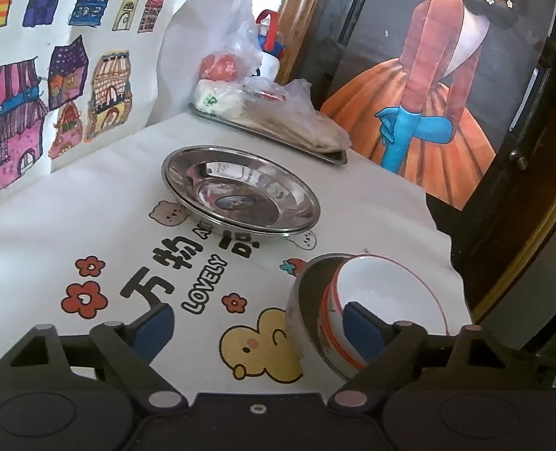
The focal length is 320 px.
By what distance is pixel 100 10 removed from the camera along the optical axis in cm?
22.4

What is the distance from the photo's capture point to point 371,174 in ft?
2.016

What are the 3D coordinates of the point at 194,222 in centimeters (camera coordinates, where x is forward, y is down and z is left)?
(29.2, -0.3, 7.8)

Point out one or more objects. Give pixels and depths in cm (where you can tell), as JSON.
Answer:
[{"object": "metal tray", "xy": [333, 156], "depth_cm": 58.2}, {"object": "steel bowl", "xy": [304, 300]}]

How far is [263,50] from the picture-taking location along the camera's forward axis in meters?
0.573

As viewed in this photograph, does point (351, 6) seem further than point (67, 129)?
Yes

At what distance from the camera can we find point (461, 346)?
75mm

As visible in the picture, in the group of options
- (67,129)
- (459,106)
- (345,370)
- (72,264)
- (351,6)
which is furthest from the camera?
(459,106)

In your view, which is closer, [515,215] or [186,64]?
[186,64]

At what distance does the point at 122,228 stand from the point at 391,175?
583 mm

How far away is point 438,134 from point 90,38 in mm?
981

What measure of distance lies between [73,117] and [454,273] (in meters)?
0.521

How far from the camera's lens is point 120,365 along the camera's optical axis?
0.068 meters

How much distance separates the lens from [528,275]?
0.758 m

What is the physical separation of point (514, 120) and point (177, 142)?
1066 mm

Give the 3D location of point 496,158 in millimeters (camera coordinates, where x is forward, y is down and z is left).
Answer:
(898, -237, -768)

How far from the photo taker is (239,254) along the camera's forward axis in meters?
0.279

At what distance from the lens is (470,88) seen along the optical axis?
807 mm
